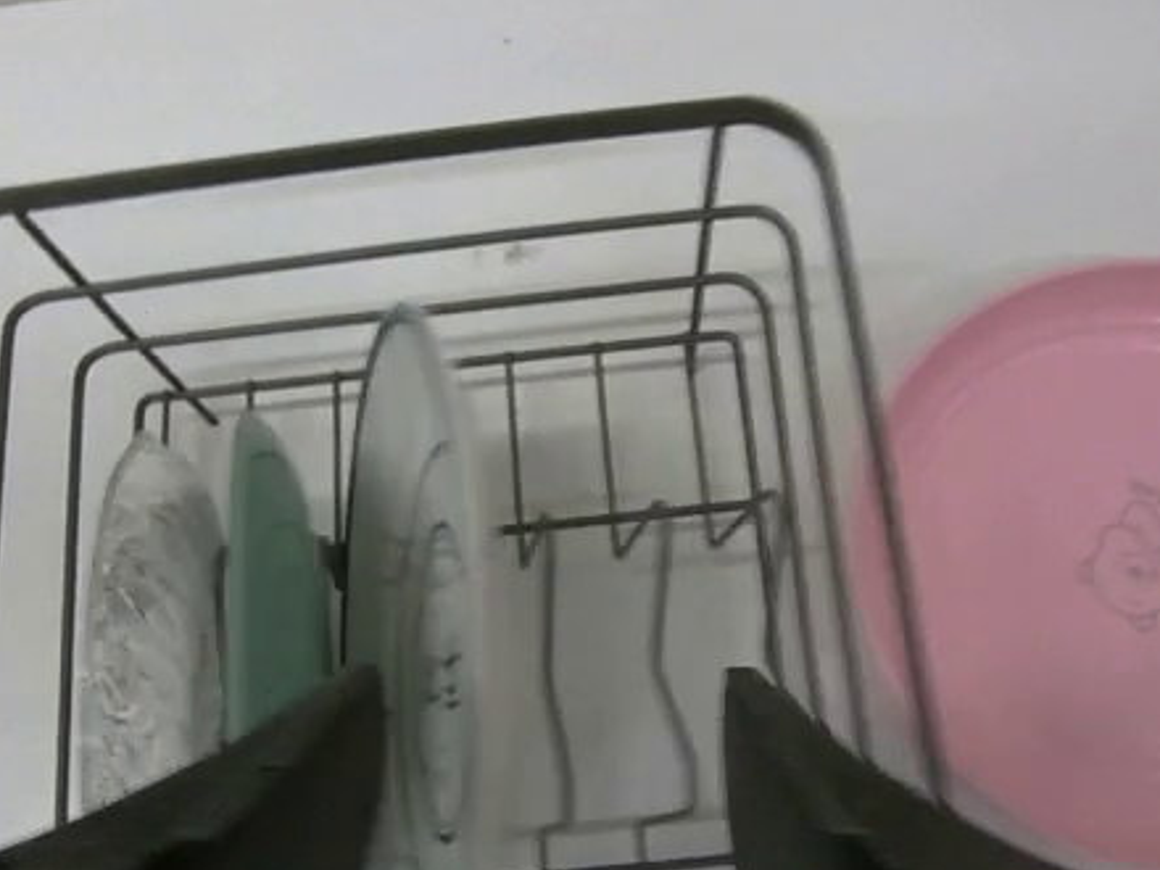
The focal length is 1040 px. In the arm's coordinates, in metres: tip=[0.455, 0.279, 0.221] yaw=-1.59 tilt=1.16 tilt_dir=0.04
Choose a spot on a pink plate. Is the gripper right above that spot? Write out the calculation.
Pink plate: pixel (1150, 454)
Spot straight below the gripper: (650, 787)
Error right in the picture: about 0.169 m
Error up in the picture: about 0.108 m
Picture right, in the arm's axes = (cos(yaw), sin(yaw)) = (cos(-1.59), sin(-1.59)) = (-0.019, -1.000)
Picture up, in the arm's axes = (-sin(yaw), cos(yaw)) = (1.000, -0.019)
Move = error right * picture right + error up * picture up = 0.169 * (-0.019, -1.000) + 0.108 * (1.000, -0.019) = (0.105, -0.171) m
Target = tip + move = (0.455, 0.279) + (0.105, -0.171) = (0.560, 0.108) m
Distance to move = sqrt(0.105^2 + (-0.171)^2) = 0.201 m
Lined up (within 0.02 m)? 0.201 >= 0.02, so no
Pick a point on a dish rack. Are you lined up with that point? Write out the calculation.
Dish rack: pixel (562, 270)
Spot straight below the gripper: (650, 787)
Error right in the picture: about -0.031 m
Error up in the picture: about 0.188 m
Picture right, in the arm's axes = (cos(yaw), sin(yaw)) = (cos(-1.59), sin(-1.59)) = (-0.019, -1.000)
Picture up, in the arm's axes = (-sin(yaw), cos(yaw)) = (1.000, -0.019)
Move = error right * picture right + error up * picture up = -0.031 * (-0.019, -1.000) + 0.188 * (1.000, -0.019) = (0.189, 0.027) m
Target = tip + move = (0.455, 0.279) + (0.189, 0.027) = (0.644, 0.306) m
Distance to move = sqrt(0.189^2 + 0.027^2) = 0.191 m
Lined up (within 0.02 m)? 0.191 >= 0.02, so no
